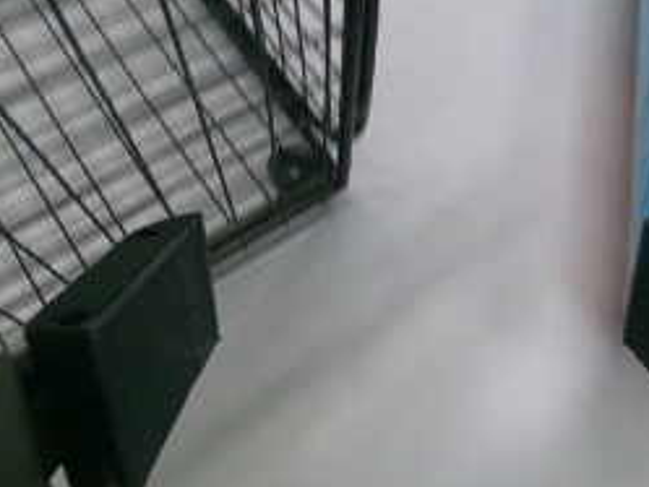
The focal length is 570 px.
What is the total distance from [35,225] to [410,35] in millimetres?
130

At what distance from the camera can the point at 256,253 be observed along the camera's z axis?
163 millimetres

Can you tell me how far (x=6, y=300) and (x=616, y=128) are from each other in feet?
0.620

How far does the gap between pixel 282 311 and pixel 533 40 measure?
0.415ft

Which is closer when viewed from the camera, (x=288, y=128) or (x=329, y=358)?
(x=329, y=358)

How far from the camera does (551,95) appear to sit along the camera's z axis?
0.183 metres

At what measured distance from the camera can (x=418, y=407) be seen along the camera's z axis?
0.146 m

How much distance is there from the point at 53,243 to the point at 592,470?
159 millimetres

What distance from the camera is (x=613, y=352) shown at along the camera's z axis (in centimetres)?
15.1

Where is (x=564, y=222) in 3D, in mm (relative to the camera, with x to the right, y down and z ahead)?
(73, -6, 166)

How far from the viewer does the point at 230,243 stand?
0.161 meters

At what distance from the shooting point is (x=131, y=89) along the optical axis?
0.182 meters

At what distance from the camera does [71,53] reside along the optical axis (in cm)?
18.7

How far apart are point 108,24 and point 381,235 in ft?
0.366

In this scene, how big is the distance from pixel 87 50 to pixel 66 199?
51 millimetres

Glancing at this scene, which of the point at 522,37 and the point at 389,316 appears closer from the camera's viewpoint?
the point at 389,316

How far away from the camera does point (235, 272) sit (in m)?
0.161

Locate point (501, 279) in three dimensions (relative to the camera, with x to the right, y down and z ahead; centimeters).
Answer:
(5.1, 1.1, 15.9)

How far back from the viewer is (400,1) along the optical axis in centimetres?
19.6

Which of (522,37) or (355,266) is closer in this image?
(355,266)

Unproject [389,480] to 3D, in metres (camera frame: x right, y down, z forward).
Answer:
(0.016, 0.060, 0.139)
